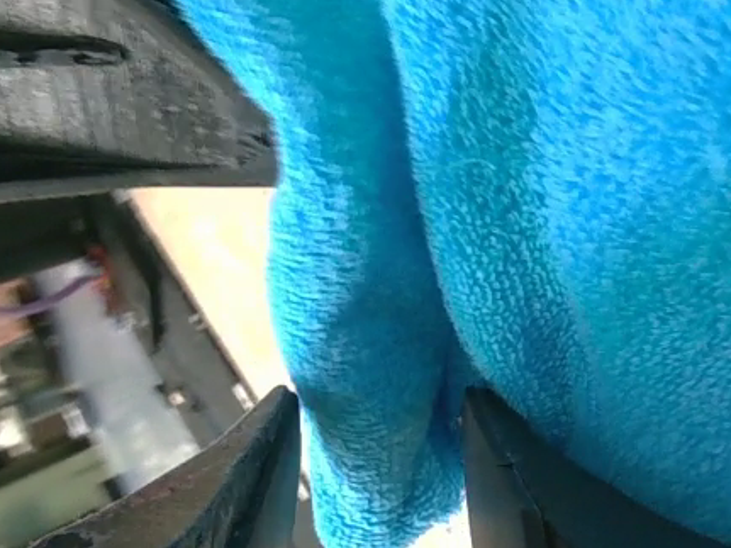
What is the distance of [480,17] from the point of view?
0.100 metres

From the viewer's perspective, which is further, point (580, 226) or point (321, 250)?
point (321, 250)

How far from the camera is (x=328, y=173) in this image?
0.390 feet

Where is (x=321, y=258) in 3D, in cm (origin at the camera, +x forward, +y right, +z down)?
(12.7, -0.7, -0.3)

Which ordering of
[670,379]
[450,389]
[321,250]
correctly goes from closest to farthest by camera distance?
[670,379]
[321,250]
[450,389]

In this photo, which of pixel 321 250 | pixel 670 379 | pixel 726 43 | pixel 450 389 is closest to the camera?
pixel 726 43

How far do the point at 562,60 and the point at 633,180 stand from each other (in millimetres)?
18

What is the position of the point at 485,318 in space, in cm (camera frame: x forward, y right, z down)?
(12.3, 2.0, 0.7)

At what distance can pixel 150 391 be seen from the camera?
491 mm

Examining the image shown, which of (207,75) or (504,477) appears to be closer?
(504,477)

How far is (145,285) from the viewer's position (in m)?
0.387

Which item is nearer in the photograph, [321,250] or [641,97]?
[641,97]

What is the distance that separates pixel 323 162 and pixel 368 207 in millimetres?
11

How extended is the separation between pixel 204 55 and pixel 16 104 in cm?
3.5

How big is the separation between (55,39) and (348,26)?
48 mm

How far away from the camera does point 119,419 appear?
2.163 feet

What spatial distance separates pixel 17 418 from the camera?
9.887 ft

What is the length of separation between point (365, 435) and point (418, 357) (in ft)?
0.061

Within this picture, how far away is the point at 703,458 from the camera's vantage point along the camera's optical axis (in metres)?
0.101

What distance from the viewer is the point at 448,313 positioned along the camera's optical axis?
5.20 inches

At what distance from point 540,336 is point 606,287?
1.8cm

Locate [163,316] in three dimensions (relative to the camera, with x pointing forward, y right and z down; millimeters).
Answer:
(395, -106, 23)

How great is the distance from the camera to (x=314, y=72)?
11.2 centimetres
